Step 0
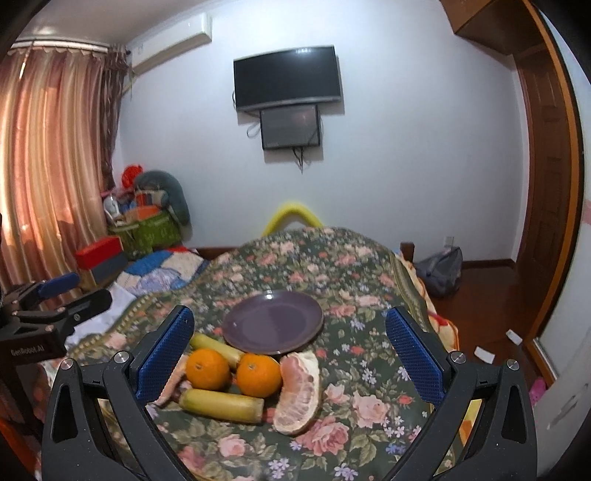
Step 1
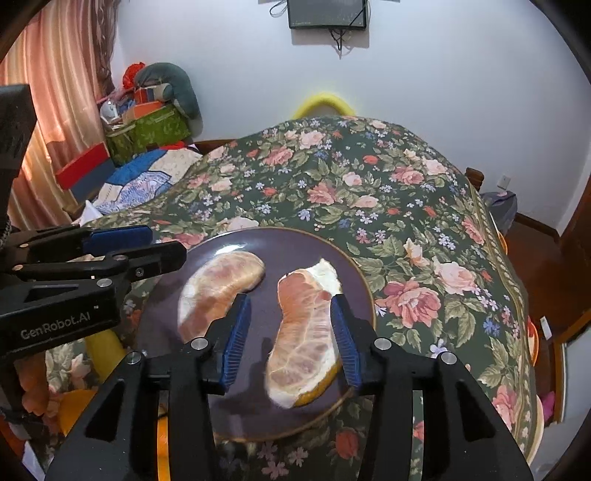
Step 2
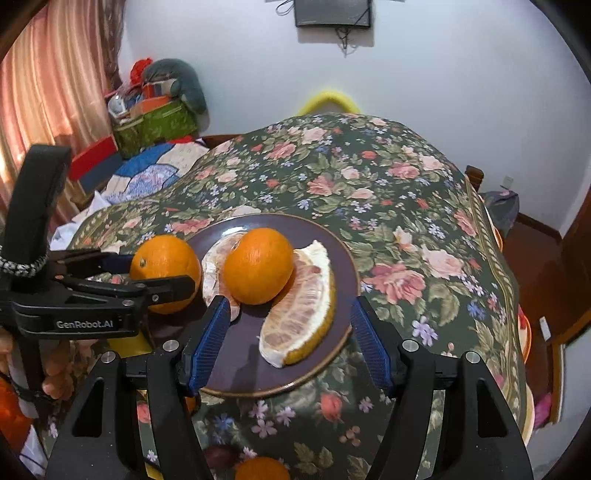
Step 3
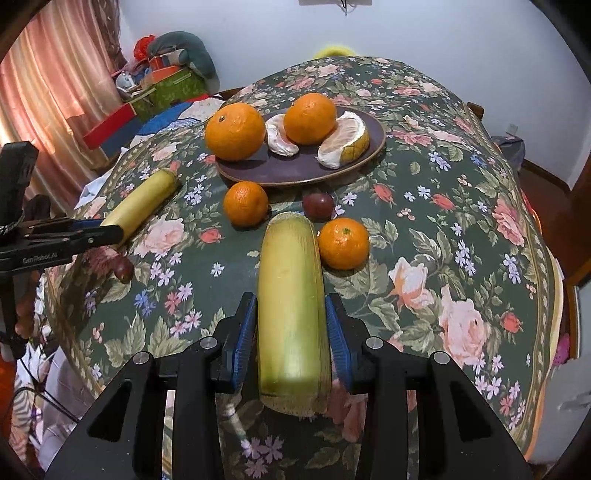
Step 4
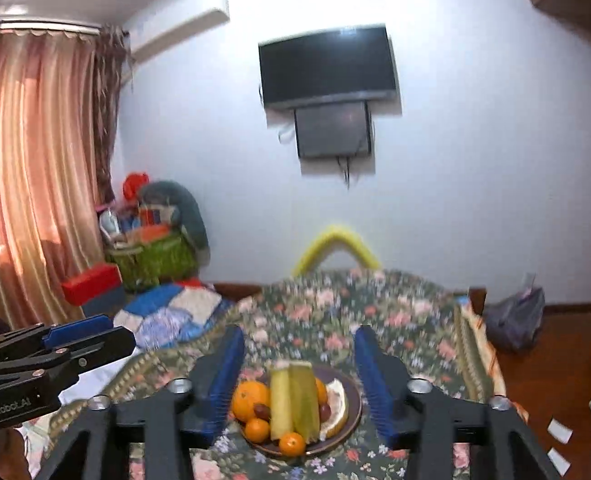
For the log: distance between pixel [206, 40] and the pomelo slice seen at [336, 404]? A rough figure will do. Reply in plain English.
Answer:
The segment joining pixel [206, 40] and the pomelo slice seen at [336, 404] has a length of 2.1m.
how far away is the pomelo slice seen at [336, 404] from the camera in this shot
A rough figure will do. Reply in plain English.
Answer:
The depth at the pomelo slice seen at [336, 404] is 0.4m.
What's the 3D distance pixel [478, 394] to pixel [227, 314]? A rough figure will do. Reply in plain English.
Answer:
Straight-line distance, pixel [478, 394] to pixel [227, 314]: 0.7m.
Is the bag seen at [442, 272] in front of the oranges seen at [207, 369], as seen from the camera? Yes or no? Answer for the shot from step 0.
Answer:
no
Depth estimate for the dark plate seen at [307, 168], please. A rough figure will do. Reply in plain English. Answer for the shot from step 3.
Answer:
Measured from the camera, the dark plate seen at [307, 168] is 0.2m away.
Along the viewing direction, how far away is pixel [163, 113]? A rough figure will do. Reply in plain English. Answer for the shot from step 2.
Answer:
The distance from the camera to pixel [163, 113] is 1.2m.
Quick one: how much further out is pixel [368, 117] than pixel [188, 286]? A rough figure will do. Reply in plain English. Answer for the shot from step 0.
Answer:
The extra depth of pixel [368, 117] over pixel [188, 286] is 0.6m.
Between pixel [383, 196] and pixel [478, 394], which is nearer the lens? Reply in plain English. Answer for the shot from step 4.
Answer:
Looking at pixel [478, 394] and pixel [383, 196], what sits nearer the lens is pixel [478, 394].
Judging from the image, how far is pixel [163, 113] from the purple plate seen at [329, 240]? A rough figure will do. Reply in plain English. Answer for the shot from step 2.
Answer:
As the crow flies, pixel [163, 113] to the purple plate seen at [329, 240] is 1.5m.
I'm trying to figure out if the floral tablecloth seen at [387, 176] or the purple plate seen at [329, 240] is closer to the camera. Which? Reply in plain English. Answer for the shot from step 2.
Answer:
Of the two, the floral tablecloth seen at [387, 176] and the purple plate seen at [329, 240], the one nearest the camera is the purple plate.
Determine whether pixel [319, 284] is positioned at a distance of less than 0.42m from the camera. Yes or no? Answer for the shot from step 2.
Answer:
yes
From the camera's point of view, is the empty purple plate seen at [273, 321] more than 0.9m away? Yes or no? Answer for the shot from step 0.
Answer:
no
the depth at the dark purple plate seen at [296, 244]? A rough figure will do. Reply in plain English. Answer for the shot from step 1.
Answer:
The depth of the dark purple plate seen at [296, 244] is 0.2m.
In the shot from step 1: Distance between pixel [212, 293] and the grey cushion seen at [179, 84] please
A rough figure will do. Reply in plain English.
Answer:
From pixel [212, 293] to the grey cushion seen at [179, 84] it is 1.6m.
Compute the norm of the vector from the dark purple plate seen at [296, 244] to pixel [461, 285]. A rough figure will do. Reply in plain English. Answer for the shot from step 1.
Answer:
The real-world distance between the dark purple plate seen at [296, 244] and pixel [461, 285] is approximately 0.2m.
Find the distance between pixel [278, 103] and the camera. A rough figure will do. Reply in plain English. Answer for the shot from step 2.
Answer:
From the lens, pixel [278, 103] is about 1.2m away.
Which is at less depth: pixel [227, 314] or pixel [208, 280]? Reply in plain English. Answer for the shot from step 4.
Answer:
Between pixel [208, 280] and pixel [227, 314], the nearer to the camera turns out to be pixel [227, 314].
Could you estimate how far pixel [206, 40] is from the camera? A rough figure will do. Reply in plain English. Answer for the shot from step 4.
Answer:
From where the picture was taken, pixel [206, 40] is about 1.5m away.
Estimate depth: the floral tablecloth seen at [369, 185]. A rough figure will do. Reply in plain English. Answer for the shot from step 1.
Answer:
By my estimate, the floral tablecloth seen at [369, 185] is 0.4m from the camera.
